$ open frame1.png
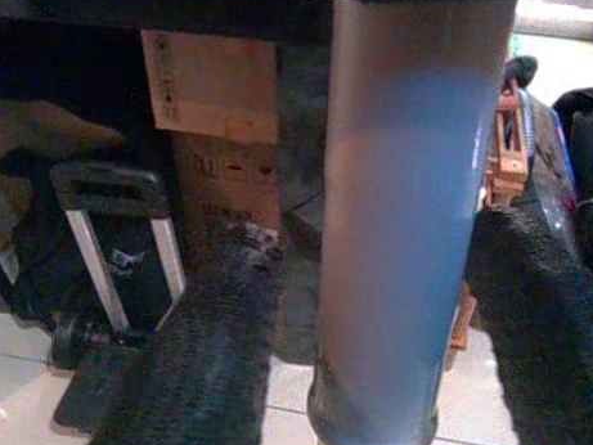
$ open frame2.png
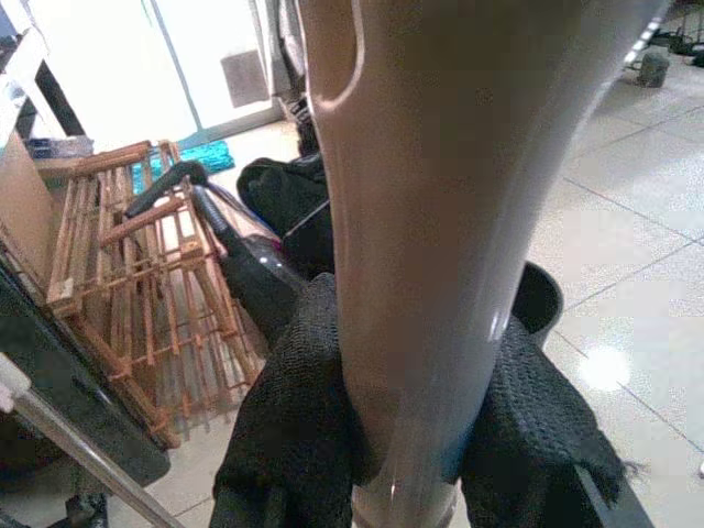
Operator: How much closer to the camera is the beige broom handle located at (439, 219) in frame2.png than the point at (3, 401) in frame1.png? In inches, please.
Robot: 33.8
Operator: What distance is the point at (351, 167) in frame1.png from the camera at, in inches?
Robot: 3.0
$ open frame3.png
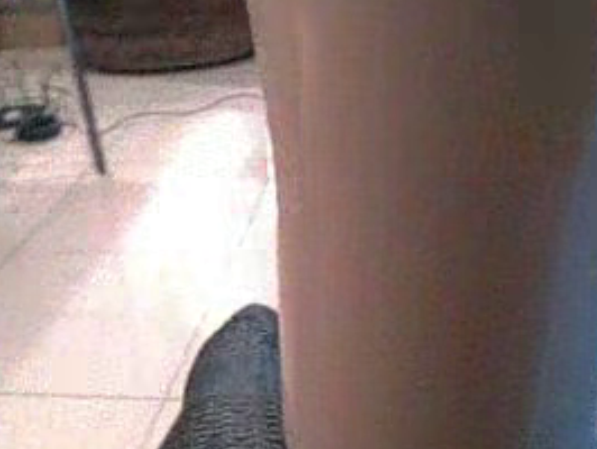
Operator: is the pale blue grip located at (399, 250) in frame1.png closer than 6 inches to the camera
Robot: Yep.
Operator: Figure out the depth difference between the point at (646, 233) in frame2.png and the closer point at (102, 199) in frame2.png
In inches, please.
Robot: 12.4
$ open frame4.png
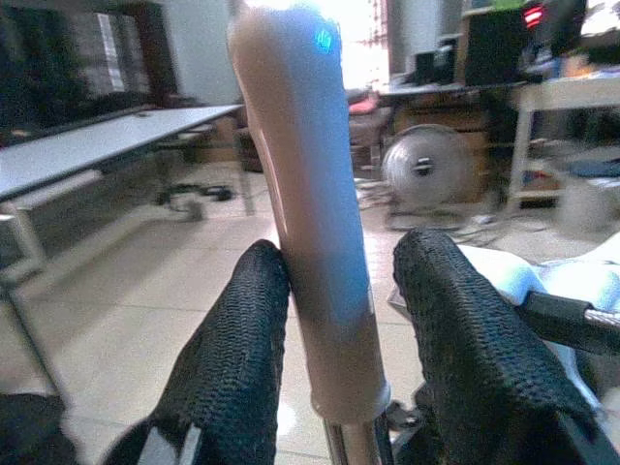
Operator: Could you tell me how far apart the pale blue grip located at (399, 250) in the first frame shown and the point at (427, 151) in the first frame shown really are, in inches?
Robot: 0.6
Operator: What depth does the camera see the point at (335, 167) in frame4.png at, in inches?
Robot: 3.3
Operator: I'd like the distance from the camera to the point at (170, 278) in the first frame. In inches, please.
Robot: 31.6
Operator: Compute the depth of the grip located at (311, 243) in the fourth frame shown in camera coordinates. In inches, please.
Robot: 3.5
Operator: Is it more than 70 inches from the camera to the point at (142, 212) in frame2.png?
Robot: Nope.
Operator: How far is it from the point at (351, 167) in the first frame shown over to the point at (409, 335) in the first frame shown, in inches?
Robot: 1.2
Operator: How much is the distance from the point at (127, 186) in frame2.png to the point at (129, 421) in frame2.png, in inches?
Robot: 19.1
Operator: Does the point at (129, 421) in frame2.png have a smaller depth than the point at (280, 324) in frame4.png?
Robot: Nope.
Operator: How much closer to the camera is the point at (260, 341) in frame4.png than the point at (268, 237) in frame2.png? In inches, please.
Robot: 38.1
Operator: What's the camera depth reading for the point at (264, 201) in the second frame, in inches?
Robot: 40.7
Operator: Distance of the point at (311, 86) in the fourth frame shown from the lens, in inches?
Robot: 2.9
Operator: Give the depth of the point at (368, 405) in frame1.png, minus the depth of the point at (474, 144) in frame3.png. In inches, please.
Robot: 1.7
